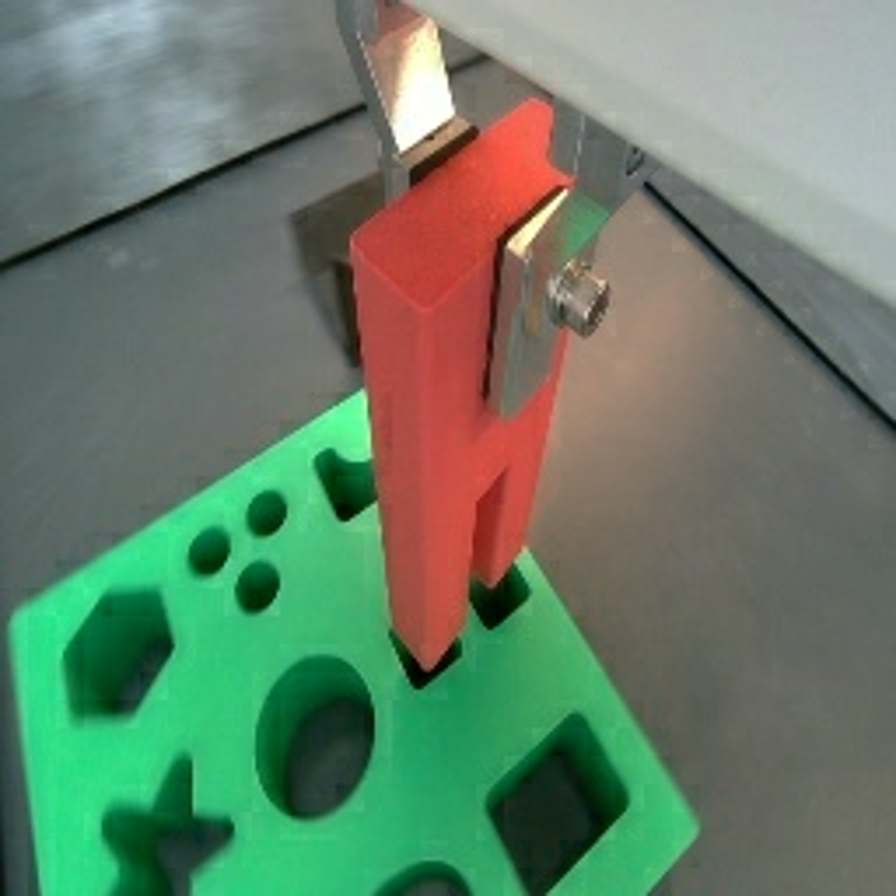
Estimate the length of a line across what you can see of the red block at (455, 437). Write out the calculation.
True size ≈ 14.3 cm
Edges: (451, 639), (461, 156)
Apparent size = √((461 − 451)² + (639 − 156)²) = 483 px
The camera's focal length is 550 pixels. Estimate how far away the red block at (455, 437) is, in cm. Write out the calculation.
Distance = focal length × true size / apparent size = 550 × 14.3 / 483 = 16.3 cm
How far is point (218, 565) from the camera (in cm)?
29.7
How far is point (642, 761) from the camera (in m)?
0.23
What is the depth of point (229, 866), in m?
0.22
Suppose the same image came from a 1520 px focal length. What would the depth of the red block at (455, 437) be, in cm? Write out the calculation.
Distance = focal length × true size / apparent size = 1520 × 14.3 / 483 = 45.0 cm
